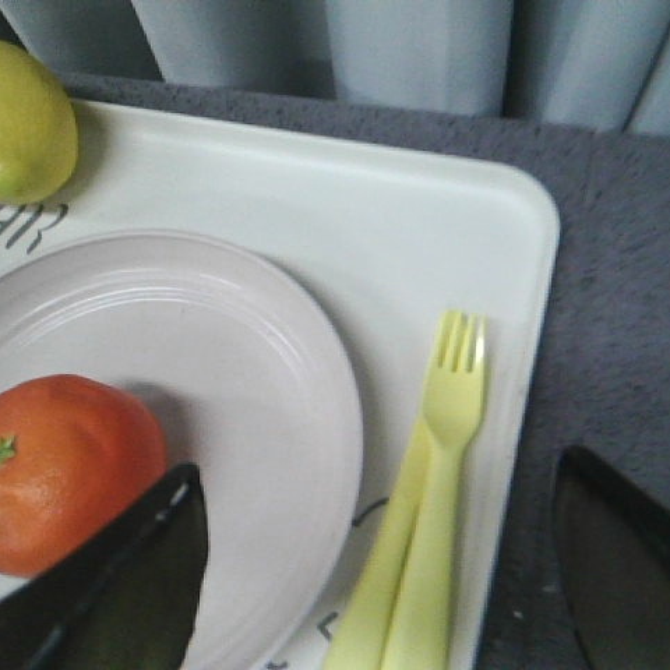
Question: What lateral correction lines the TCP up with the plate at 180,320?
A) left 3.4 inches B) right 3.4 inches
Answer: A

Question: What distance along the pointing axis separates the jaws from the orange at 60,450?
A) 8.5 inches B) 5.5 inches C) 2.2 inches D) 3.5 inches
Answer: D

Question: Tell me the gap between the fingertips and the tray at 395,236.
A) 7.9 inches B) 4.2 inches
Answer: A

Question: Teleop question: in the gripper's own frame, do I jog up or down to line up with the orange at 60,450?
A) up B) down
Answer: B

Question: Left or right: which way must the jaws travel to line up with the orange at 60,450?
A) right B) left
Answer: B

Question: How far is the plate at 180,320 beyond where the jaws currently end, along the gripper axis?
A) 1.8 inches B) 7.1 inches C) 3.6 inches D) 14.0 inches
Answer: B

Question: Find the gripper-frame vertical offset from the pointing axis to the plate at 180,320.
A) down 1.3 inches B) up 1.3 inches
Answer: A

